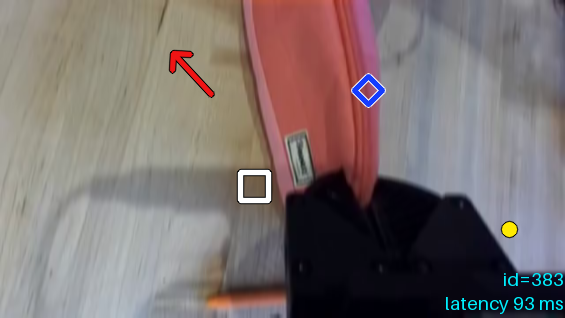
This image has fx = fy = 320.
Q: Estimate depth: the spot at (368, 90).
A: The camera is separated from the spot at (368, 90) by 18.2 cm.
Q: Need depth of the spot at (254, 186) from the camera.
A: The depth of the spot at (254, 186) is 25.9 cm.
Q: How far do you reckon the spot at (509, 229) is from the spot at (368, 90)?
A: In the real scene, the spot at (509, 229) and the spot at (368, 90) are separated by 22.4 cm, point to point.
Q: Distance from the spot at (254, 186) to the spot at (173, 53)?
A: distance from the spot at (173, 53) to the spot at (254, 186) is roughly 12.8 cm
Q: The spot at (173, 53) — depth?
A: In camera coordinates, the spot at (173, 53) has a depth of 26.3 cm.
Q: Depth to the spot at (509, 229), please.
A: The camera is separated from the spot at (509, 229) by 29.8 cm.
